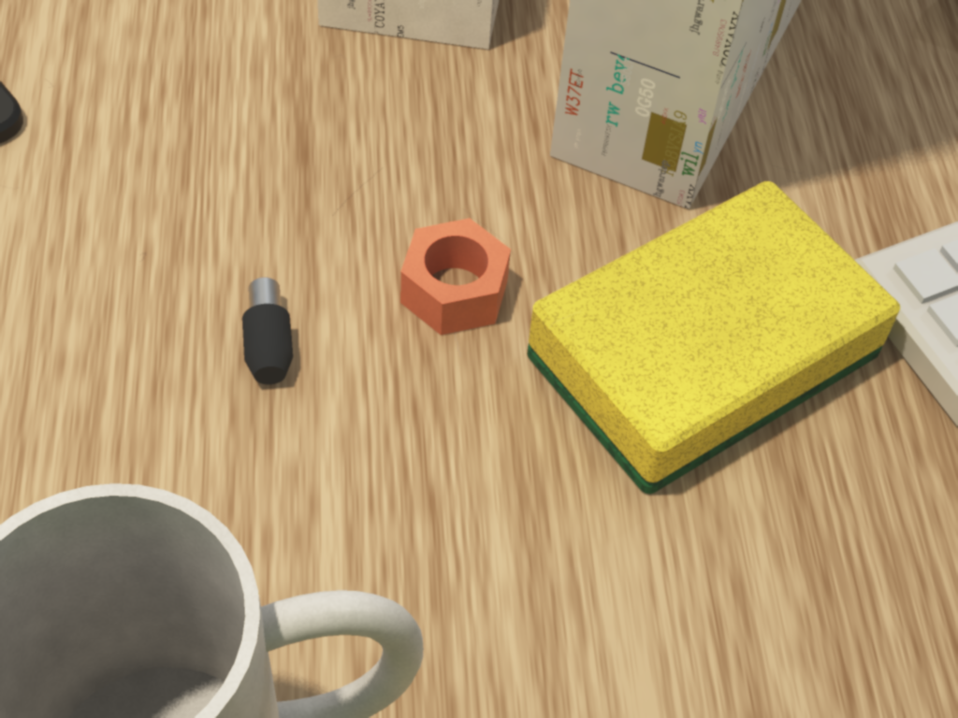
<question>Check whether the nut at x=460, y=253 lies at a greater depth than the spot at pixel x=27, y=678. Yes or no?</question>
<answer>Yes.</answer>
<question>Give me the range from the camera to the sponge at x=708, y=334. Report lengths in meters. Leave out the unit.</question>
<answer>0.442</answer>
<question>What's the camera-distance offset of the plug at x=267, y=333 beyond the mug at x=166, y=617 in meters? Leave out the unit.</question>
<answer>0.079</answer>
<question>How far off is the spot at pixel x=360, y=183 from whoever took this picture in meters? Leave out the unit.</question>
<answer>0.507</answer>
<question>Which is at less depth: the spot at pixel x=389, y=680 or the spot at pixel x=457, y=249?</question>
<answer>spot at pixel x=389, y=680</answer>
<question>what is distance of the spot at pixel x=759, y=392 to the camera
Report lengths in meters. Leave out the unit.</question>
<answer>0.432</answer>
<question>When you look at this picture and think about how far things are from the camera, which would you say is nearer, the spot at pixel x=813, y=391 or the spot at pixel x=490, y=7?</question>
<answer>spot at pixel x=813, y=391</answer>
